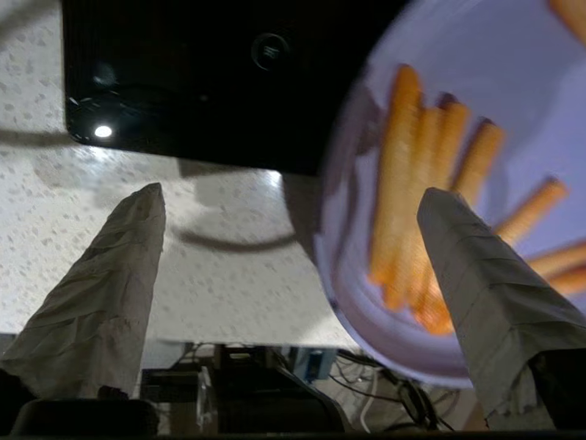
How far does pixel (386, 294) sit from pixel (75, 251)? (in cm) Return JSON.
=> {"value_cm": 15}
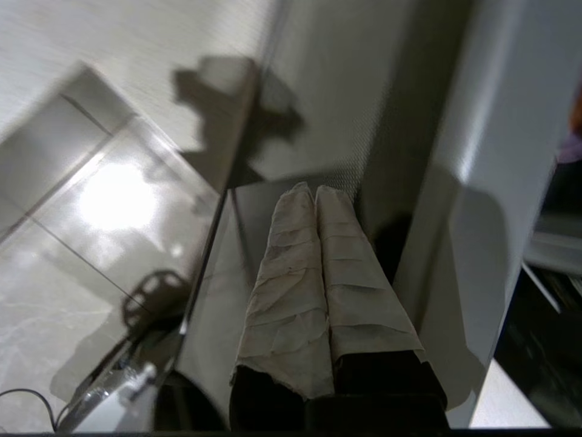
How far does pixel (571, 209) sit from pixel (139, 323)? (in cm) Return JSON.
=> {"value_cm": 108}
